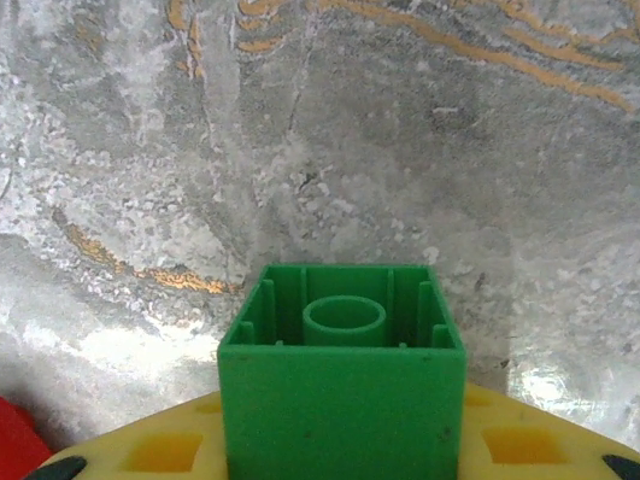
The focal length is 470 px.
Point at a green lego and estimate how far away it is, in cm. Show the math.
Pixel: (342, 356)
Opposite edges: (221, 390), (463, 390)
Size in pixels = 463 − 221 = 242 px
True size ≈ 3.1 cm
Depth = focal length × true size / size in pixels = 470 × 3.1 / 242 = 6.0 cm
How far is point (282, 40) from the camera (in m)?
0.080
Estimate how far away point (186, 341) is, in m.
0.097
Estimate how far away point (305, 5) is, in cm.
7.8
